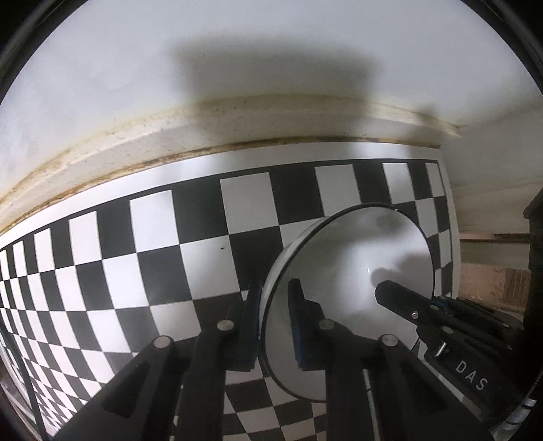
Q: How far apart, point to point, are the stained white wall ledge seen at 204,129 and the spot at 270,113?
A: Around 5.6 centimeters.
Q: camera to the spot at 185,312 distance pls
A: Around 14.8 centimeters.
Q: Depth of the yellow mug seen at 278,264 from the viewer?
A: Yellow mug not visible.
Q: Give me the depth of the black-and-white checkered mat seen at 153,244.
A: Around 14.5 centimeters.
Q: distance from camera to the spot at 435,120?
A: Around 17.6 centimeters.
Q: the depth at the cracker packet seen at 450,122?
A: No cracker packet in view.
